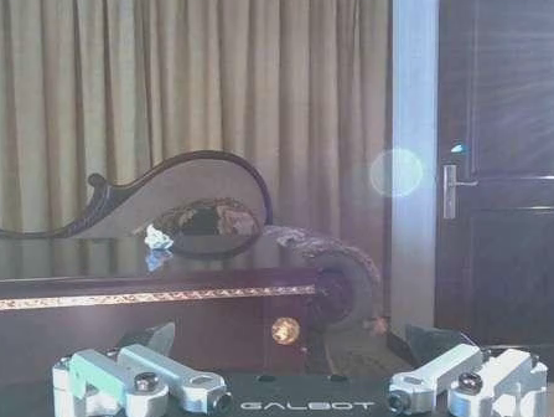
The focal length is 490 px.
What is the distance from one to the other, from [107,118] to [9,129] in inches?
20.22

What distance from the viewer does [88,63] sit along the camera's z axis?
2.62 meters

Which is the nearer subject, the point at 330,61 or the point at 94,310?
the point at 94,310

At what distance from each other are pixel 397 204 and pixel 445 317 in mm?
677

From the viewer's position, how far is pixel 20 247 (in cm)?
88.0

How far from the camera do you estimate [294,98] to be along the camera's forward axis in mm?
2946

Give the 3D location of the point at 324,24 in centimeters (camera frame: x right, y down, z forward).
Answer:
(28.5, -111.8, 297.1)

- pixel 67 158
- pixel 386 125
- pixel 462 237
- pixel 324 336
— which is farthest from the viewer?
pixel 386 125

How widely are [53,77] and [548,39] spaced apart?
2428mm

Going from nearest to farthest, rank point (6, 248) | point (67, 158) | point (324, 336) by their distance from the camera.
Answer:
1. point (6, 248)
2. point (324, 336)
3. point (67, 158)

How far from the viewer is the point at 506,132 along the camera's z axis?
7.076 ft

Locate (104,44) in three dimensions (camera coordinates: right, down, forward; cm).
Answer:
(-94.1, -89.8, 264.0)

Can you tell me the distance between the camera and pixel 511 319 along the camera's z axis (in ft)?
7.26

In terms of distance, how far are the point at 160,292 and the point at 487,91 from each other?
1925mm

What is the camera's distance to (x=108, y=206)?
220.7 centimetres

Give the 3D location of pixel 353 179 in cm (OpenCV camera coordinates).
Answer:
(48.3, -18.3, 307.8)

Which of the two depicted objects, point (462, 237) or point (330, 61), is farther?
point (330, 61)

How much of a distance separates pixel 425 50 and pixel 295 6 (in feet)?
3.18

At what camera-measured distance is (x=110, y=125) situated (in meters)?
2.66

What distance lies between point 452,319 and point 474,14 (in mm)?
1349

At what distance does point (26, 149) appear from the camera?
8.440ft

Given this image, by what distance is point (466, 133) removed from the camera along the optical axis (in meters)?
2.15
